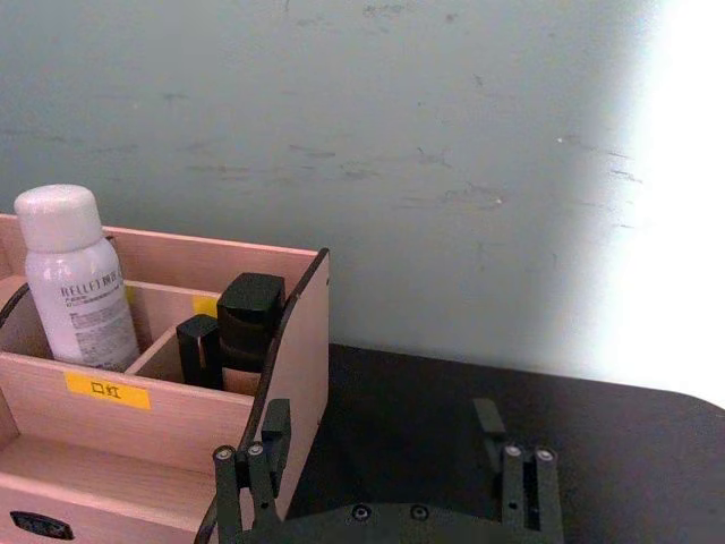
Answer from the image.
Measured from the camera, the surface at x=111, y=277 is 10 inches away.
The image puts the surface at x=248, y=380 at a depth of 9 inches.
The range from the camera to the surface at x=451, y=489 is 12 inches.
Ranking the surface at x=465, y=389 and the surface at x=607, y=496 by depth, the farther comes out as the surface at x=465, y=389.
Seen from the camera, the surface at x=685, y=48 lies at a depth of 12 inches.
The surface at x=632, y=42 lies at roughly 12 inches from the camera.
The vector from the surface at x=451, y=489 to the surface at x=111, y=277 has a length of 10 inches.
